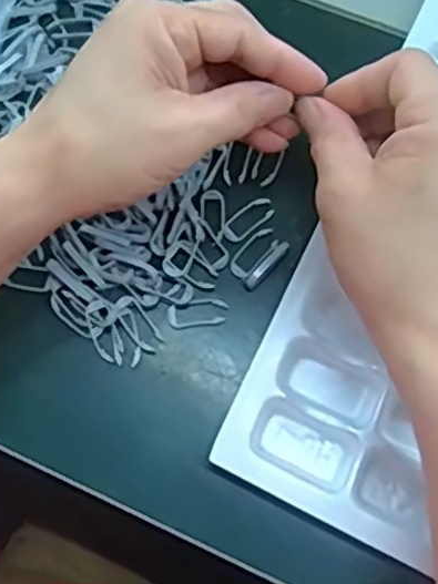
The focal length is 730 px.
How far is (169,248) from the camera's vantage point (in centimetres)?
38.0

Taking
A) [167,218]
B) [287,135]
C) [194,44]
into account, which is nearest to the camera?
[194,44]

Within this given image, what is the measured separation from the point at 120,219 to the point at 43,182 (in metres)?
0.094

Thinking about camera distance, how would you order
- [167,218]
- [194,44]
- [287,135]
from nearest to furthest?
[194,44] < [287,135] < [167,218]

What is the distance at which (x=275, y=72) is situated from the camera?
0.319 m

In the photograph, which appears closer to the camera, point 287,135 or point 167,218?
point 287,135

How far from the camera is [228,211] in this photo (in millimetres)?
390

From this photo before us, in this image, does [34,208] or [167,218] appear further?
[167,218]

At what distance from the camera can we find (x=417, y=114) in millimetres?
277

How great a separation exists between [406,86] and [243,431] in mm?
170

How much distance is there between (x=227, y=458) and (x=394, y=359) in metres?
0.099

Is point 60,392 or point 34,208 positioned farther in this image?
point 60,392

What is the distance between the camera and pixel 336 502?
33.9cm

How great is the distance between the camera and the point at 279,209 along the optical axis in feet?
1.278

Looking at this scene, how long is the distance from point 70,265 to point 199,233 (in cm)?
6.9

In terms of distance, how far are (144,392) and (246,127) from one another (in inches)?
5.58

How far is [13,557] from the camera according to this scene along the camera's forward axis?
600mm

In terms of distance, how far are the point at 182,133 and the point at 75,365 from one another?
14.1 centimetres

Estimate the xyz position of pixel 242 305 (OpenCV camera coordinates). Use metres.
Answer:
(0.012, 0.006, 0.379)

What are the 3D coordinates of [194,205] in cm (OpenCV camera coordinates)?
(-1.3, -4.8, 39.2)

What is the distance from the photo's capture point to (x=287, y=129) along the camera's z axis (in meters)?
0.338

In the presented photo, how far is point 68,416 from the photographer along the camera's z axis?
0.367m

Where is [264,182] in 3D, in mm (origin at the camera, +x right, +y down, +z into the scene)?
(25, -61, 394)
